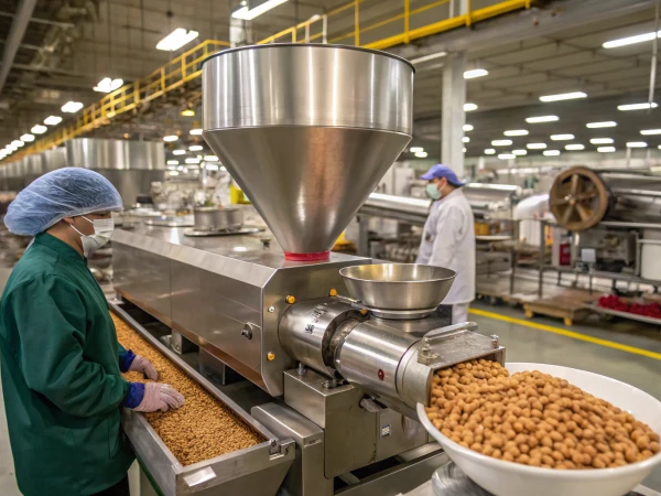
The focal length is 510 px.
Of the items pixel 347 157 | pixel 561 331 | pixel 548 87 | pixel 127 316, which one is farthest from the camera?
pixel 548 87

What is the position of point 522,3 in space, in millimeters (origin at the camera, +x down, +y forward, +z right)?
(-2243, 4613, 1768)

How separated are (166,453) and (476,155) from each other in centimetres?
2558

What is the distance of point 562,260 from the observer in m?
5.88

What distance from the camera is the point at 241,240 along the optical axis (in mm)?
2565

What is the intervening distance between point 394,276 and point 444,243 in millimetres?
2558

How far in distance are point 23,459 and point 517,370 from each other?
143 centimetres

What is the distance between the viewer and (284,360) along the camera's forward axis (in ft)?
5.48

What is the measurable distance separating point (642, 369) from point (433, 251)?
1954 mm

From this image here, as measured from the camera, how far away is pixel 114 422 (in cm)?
163

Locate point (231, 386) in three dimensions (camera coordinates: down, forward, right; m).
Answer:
(0.58, 2.17, -0.41)

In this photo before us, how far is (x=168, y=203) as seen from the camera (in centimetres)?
570

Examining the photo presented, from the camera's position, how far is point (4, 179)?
1802cm

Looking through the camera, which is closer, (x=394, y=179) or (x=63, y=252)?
(x=63, y=252)

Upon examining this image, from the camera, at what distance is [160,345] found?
239 centimetres

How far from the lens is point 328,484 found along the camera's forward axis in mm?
1503

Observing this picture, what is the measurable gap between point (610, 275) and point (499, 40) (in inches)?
108

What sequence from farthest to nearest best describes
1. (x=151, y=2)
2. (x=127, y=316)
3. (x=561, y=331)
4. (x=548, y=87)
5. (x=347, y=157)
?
(x=548, y=87), (x=151, y=2), (x=561, y=331), (x=127, y=316), (x=347, y=157)

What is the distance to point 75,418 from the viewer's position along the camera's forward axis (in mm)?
1573

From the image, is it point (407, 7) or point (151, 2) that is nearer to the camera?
point (407, 7)

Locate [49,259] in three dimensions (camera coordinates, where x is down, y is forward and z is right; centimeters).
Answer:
(3, 153, -81)

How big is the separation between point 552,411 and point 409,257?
645 cm

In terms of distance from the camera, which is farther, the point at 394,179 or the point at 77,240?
the point at 394,179
